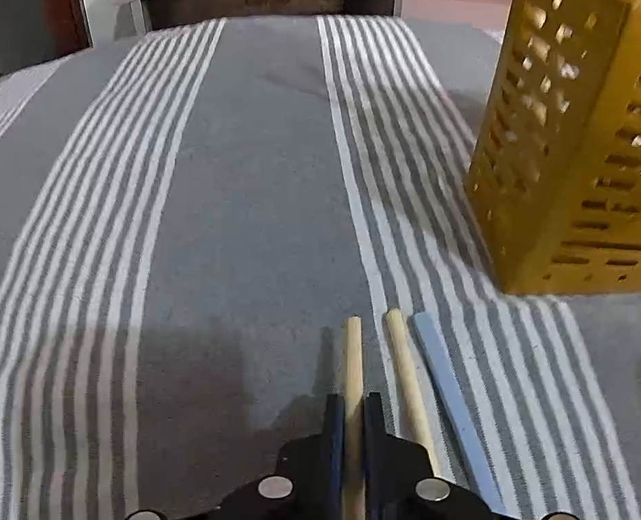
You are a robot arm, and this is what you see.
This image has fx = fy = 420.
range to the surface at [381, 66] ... 0.303 m
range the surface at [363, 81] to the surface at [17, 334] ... 0.265 m
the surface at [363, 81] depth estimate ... 0.284 m
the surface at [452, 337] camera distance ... 0.152 m
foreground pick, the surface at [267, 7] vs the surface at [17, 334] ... the surface at [17, 334]
